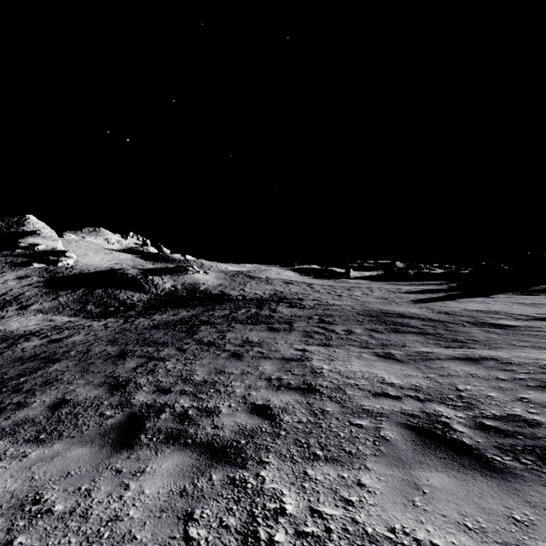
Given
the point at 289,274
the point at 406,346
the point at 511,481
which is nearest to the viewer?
the point at 511,481

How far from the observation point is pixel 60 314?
83.1 ft

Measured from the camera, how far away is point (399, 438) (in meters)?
3.18

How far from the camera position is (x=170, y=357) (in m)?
8.44

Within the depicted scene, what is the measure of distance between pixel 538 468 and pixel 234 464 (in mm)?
2891

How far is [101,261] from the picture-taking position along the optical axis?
58.3 m

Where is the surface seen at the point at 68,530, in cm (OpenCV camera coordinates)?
(-164, 206, 219)

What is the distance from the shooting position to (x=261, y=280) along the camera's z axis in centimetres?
4578

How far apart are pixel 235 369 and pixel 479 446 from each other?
493 centimetres

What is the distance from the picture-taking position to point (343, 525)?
2.01 meters

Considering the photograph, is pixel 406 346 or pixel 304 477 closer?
pixel 304 477

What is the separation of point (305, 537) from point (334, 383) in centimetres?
336

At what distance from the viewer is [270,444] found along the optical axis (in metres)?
3.31

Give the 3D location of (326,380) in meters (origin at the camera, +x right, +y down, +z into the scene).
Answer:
(1.05, 2.11, 5.37)

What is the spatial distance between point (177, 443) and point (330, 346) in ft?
19.8

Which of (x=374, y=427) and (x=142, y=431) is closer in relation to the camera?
(x=374, y=427)

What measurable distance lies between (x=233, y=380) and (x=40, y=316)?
88.5 ft

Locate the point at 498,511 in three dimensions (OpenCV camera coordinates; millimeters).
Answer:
(1684, 1779, 2037)

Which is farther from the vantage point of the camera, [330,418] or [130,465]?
[330,418]

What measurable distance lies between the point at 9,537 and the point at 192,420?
7.15ft

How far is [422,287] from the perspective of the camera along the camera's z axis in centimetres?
4003

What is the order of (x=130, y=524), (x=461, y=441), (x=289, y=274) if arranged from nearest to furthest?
(x=130, y=524), (x=461, y=441), (x=289, y=274)

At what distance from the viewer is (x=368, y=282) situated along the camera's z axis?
56812 mm
